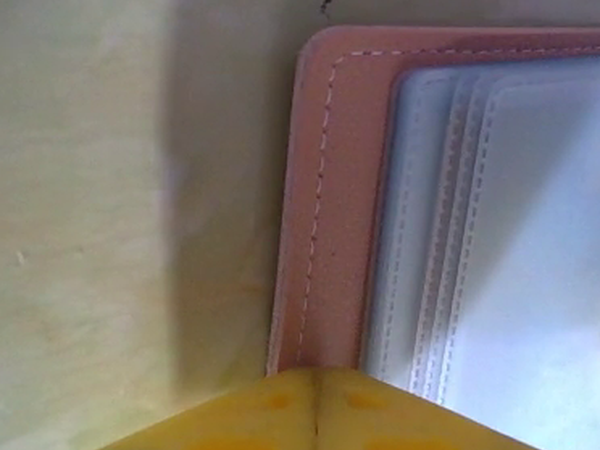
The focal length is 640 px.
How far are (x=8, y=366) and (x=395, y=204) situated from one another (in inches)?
1.98

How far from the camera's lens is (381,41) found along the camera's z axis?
0.077 m

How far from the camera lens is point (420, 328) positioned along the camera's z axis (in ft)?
0.305

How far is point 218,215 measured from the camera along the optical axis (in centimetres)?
8.0

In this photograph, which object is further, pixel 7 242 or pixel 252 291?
pixel 252 291

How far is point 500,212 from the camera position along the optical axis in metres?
0.091

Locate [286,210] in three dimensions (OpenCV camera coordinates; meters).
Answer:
(-0.002, -0.002, 0.082)

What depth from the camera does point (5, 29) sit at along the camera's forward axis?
0.059 m

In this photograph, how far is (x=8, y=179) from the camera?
65 mm

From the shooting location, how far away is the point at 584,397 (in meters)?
0.120

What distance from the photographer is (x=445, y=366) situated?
98mm

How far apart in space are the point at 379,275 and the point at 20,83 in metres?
0.051

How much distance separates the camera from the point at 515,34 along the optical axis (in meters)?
0.087

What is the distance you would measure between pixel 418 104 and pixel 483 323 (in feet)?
0.125

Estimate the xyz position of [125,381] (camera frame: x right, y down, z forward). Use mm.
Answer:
(-22, 20, 82)

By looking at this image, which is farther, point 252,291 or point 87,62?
point 252,291

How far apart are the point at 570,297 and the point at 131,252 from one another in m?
0.073

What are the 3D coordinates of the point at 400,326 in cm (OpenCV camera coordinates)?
(1.4, 1.4, 9.2)

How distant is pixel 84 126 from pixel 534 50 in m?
0.064

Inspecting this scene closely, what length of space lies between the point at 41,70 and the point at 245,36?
23mm
